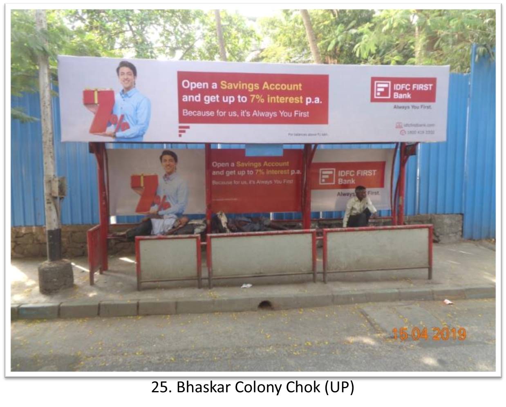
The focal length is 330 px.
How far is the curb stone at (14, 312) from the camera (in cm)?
443.4
